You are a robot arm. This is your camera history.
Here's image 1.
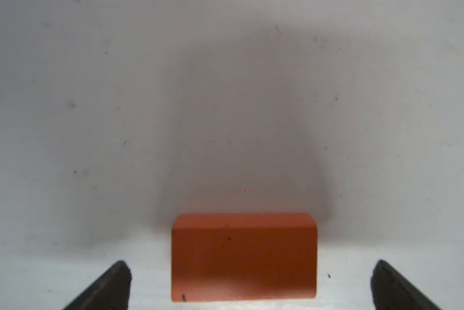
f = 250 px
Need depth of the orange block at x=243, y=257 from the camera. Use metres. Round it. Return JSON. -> {"value_m": 0.10}
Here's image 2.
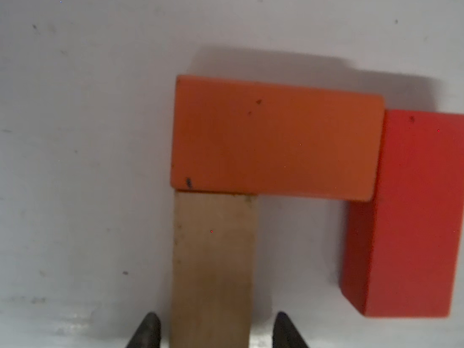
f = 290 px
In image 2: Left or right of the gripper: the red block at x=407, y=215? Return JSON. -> {"value": "right"}
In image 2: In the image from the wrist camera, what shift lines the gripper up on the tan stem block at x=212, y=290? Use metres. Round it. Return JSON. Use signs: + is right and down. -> {"right_m": 0.00, "down_m": -0.02}
